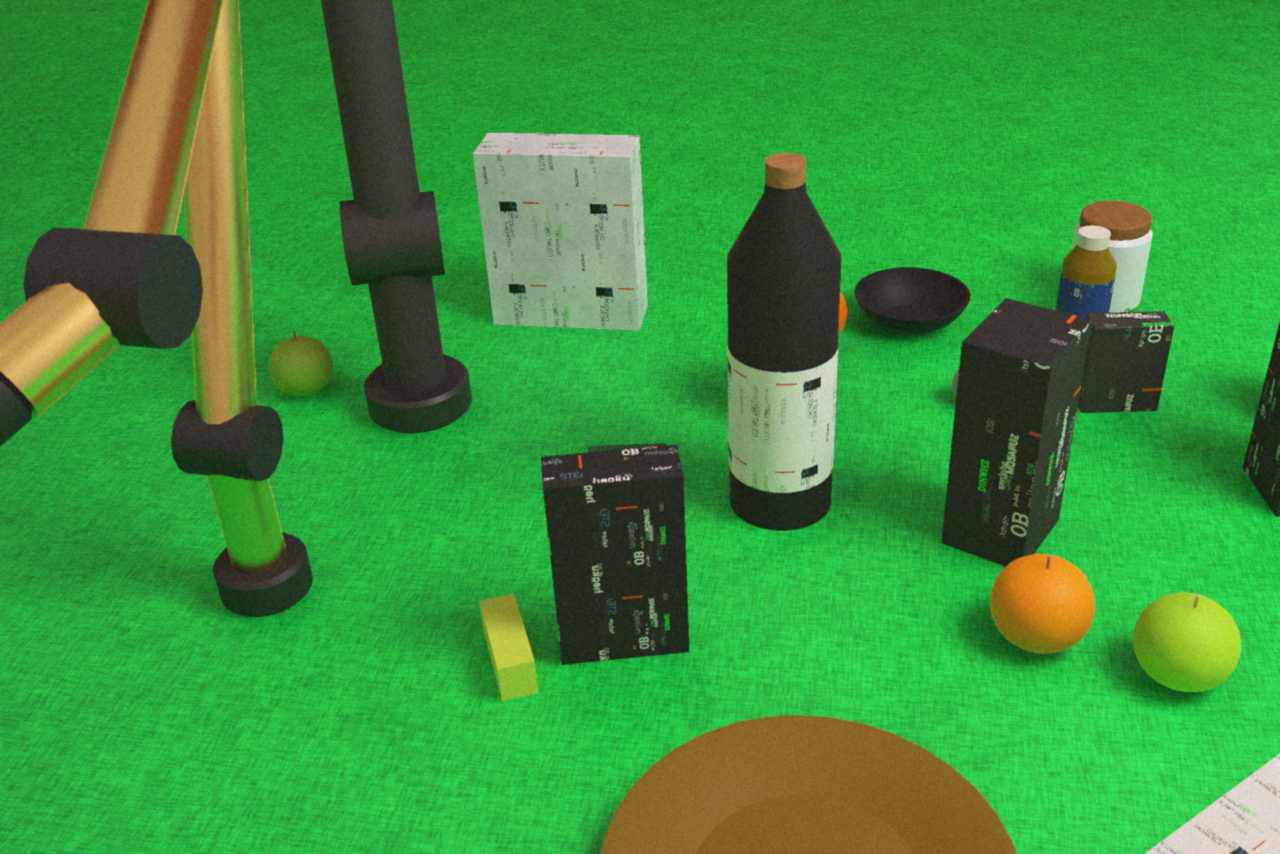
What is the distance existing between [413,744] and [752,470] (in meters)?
0.351

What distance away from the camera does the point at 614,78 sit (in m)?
2.084

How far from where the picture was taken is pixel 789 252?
38.25 inches

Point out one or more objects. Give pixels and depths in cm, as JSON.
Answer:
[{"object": "bottle", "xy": [1087, 274], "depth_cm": 129.6}, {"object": "block", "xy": [508, 647], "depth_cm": 95.3}]

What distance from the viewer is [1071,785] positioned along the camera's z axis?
86.4 cm

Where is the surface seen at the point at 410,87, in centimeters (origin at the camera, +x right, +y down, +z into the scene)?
(-36.6, -54.1, 209.4)

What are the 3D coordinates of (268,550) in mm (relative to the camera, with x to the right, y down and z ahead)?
(-290, 97, 1026)

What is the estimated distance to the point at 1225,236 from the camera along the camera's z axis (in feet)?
4.990

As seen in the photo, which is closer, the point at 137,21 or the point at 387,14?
the point at 387,14

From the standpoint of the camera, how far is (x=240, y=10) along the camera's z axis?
2.515m

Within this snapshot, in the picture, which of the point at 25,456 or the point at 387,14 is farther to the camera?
the point at 25,456

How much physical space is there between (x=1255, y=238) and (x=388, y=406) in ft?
3.298

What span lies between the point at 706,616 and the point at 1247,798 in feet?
1.285

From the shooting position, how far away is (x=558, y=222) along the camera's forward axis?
4.406ft

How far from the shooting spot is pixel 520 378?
52.30 inches

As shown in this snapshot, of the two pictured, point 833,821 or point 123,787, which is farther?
point 123,787

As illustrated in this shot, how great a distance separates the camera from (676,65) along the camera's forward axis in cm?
212.3

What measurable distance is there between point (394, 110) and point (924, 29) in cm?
135.5
